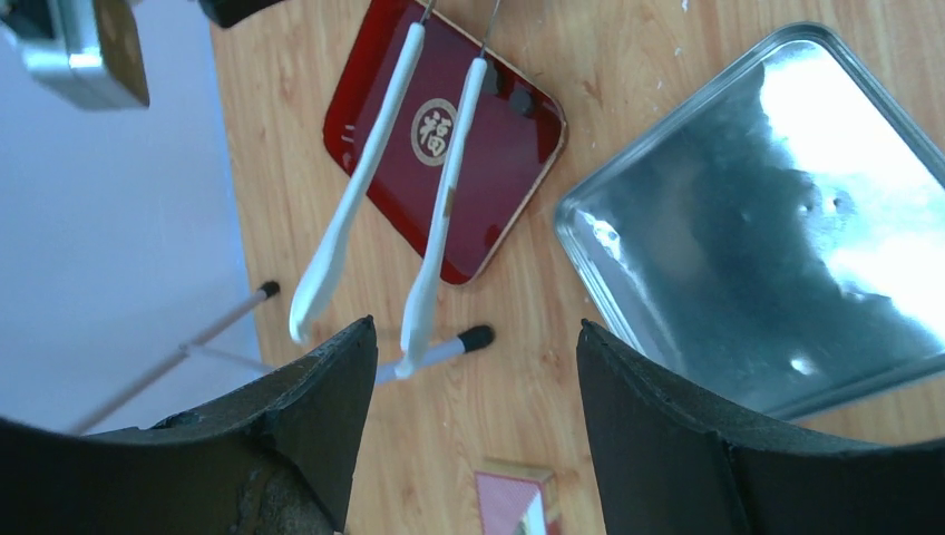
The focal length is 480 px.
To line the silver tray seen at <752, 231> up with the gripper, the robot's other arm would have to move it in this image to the left.
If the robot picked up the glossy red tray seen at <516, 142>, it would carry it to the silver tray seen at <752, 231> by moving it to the right in the frame.
